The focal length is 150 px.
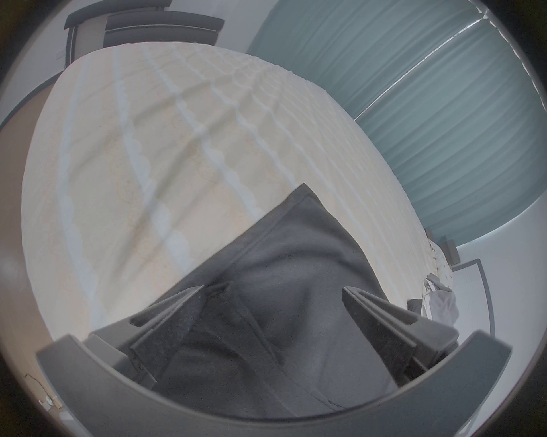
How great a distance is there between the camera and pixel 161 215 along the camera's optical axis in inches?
3.85

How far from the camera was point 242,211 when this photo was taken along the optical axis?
0.447 feet

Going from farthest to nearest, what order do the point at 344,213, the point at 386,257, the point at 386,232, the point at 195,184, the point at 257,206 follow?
the point at 386,232
the point at 386,257
the point at 344,213
the point at 257,206
the point at 195,184

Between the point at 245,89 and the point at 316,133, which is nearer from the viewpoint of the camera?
the point at 245,89

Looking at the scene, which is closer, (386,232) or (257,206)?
(257,206)

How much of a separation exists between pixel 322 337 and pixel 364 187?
35.0 centimetres

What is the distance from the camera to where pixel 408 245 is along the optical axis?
412mm

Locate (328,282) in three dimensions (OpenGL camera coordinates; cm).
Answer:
(6.0, -6.8, -14.6)

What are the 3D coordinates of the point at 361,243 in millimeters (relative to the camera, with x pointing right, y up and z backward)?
(149, -41, -223)

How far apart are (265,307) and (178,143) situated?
0.570ft

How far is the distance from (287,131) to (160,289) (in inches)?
11.10

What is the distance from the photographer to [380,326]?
4.9cm

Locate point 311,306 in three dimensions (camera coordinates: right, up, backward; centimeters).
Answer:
(3.7, -8.2, -12.5)

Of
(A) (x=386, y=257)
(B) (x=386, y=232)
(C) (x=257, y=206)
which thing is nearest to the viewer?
(C) (x=257, y=206)

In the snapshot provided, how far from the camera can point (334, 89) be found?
1061 mm

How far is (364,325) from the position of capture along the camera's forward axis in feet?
0.199

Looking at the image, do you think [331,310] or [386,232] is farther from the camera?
[386,232]

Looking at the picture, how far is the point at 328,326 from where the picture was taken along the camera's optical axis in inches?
4.93

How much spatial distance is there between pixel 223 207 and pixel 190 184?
0.121 feet

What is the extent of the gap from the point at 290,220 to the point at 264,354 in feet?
0.403

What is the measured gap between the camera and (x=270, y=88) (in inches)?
12.20

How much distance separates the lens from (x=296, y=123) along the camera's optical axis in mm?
281

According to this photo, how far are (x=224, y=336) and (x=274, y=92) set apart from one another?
46.1cm
